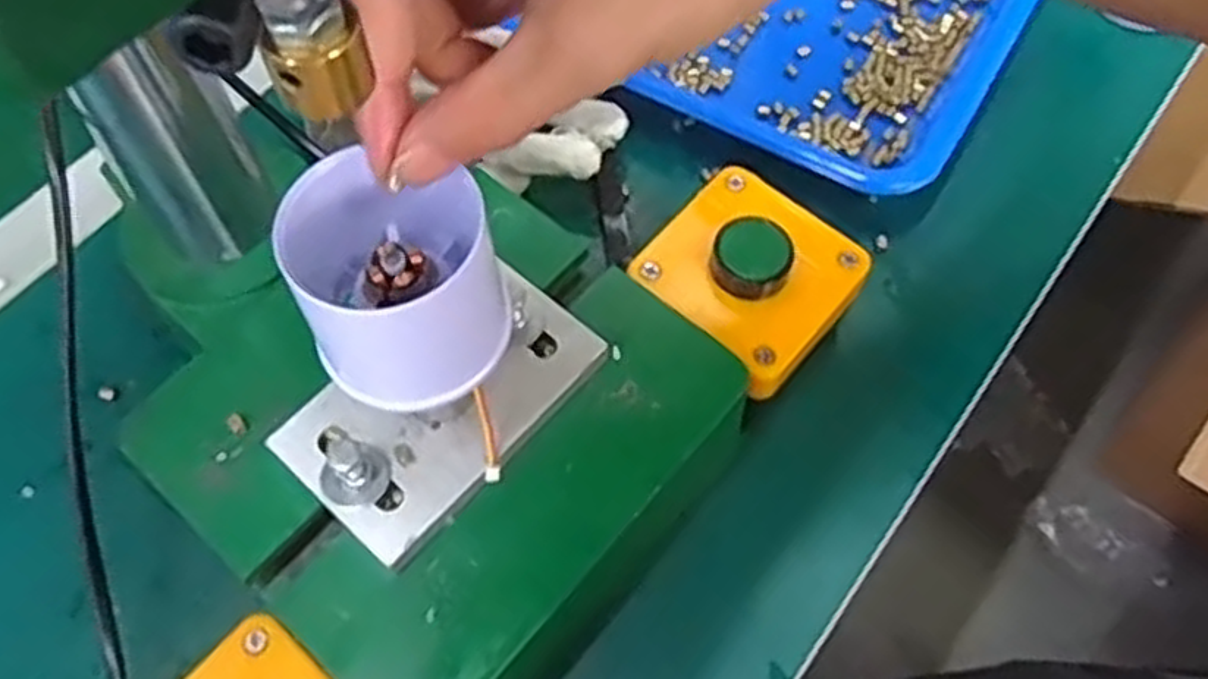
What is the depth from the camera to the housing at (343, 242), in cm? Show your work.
Edges: (361, 148), (361, 403)
Real span parallel to the image plane ≈ 6.9 cm
Span in the image = 403 − 148 = 255 px
Focal length ≈ 980 px
Depth = focal length × real span ÷ span in the image = 980 × 6.9 ÷ 255 = 26.5 cm
